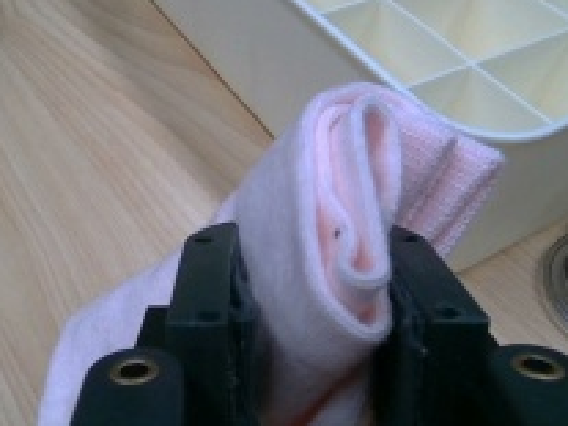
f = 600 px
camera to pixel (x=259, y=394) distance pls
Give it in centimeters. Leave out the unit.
8.6
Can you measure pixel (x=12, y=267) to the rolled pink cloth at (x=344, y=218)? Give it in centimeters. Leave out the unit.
17.2
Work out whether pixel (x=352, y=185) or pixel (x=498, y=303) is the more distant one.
pixel (x=498, y=303)
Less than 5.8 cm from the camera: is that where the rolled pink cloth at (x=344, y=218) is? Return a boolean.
false
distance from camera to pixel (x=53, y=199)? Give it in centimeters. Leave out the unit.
23.8
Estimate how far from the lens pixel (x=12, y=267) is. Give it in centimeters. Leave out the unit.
21.4
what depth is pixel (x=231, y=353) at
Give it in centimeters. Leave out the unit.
7.3
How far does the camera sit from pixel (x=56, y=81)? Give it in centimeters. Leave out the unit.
28.9
